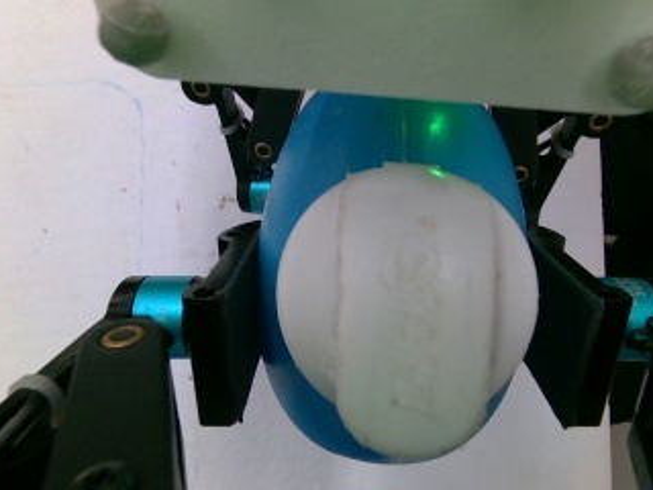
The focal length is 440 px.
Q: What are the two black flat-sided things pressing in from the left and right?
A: Gripper fingers
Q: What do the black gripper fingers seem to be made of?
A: Probably plastic
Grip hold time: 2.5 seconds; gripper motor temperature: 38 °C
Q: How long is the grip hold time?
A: The grip hold time is 2.5 seconds.
Q: Please compute the straight-line distance between the point at (319, 78) and the spot at pixel (405, 315).
A: 3.6 centimeters
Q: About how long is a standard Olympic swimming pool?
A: 50 metres
Q: What distance separates the point at (549, 66) from the camera?
A: 5.9 centimeters
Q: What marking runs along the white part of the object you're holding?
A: Faint raised lettering between two lines
